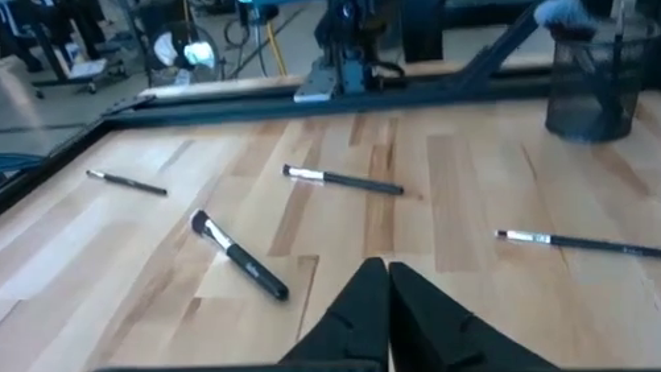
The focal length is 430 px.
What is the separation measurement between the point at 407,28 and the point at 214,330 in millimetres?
716

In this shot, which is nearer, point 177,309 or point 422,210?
point 177,309

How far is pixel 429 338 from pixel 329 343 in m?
0.016

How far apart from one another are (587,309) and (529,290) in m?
0.034

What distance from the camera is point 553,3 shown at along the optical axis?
387mm

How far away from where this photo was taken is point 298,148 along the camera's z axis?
19.58 inches

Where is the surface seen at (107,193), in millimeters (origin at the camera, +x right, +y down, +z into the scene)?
(-242, 8, 475)

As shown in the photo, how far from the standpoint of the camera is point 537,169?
0.385 meters

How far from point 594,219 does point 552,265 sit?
66mm

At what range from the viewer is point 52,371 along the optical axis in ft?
0.904

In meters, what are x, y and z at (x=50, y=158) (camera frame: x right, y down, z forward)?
(-0.339, -0.032, 0.534)

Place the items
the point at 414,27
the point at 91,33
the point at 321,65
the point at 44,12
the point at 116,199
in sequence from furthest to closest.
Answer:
1. the point at 91,33
2. the point at 44,12
3. the point at 414,27
4. the point at 321,65
5. the point at 116,199

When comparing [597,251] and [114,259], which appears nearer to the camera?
[597,251]

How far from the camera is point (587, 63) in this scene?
1.249 feet

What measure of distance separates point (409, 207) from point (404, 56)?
0.573 m

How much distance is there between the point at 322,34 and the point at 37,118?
3733mm

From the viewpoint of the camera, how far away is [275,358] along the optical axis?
257 mm

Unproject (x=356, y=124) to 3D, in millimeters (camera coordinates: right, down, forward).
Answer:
(33, -75, 527)

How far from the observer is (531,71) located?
1.762 feet

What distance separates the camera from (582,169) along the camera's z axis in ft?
1.225

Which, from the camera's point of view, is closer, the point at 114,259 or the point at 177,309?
the point at 177,309

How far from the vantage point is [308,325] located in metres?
0.275

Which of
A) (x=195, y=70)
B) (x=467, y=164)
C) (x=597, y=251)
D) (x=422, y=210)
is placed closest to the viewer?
(x=597, y=251)
